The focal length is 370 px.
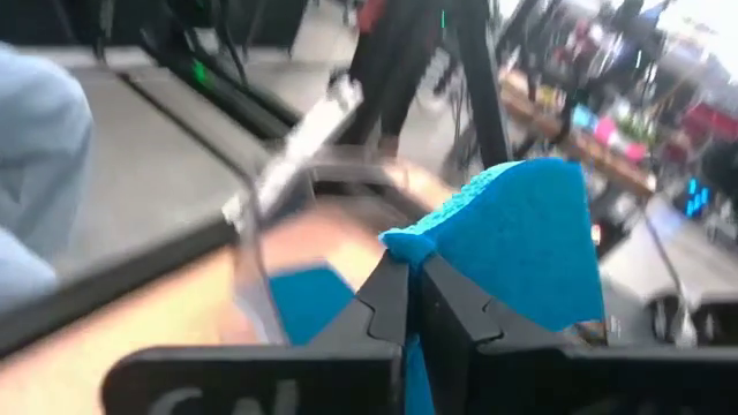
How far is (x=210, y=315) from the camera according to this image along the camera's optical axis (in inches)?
8.68

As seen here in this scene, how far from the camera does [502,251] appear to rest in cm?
11.8

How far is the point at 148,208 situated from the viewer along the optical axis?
4.320 feet

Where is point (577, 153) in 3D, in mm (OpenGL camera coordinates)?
(762, 186, -1348)

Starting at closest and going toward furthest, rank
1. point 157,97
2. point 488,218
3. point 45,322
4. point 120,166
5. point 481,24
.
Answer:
point 488,218
point 45,322
point 481,24
point 120,166
point 157,97

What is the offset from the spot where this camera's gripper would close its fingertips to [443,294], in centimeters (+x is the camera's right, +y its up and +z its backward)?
(0.4, 0.1, 3.6)

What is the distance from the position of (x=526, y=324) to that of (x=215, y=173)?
5.628ft

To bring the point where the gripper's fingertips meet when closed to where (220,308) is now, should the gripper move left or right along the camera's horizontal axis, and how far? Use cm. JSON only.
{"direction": "left", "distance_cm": 10.0}

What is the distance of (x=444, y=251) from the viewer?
11.1 centimetres

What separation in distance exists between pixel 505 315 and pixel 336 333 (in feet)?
0.10

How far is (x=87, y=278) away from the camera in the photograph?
20.1 centimetres

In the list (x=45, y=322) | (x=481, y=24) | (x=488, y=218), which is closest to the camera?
(x=488, y=218)

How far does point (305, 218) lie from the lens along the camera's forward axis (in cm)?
32.8

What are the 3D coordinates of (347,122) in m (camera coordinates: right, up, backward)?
(-0.017, 0.072, -0.325)

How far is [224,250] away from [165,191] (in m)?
1.33

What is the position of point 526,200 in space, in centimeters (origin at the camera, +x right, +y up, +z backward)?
(5.1, 0.2, -11.8)

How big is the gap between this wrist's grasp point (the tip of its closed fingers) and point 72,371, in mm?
168

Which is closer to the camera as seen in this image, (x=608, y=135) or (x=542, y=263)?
(x=542, y=263)

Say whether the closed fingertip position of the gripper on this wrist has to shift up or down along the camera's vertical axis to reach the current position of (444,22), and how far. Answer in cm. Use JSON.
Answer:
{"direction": "up", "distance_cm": 15.4}

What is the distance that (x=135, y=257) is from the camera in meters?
0.22

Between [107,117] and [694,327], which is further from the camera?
[107,117]

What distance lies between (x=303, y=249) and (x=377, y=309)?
0.776 feet

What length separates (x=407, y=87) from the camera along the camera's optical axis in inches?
12.40

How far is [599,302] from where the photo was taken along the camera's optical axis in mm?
135

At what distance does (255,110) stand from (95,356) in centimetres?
29.1

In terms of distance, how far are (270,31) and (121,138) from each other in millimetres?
1709
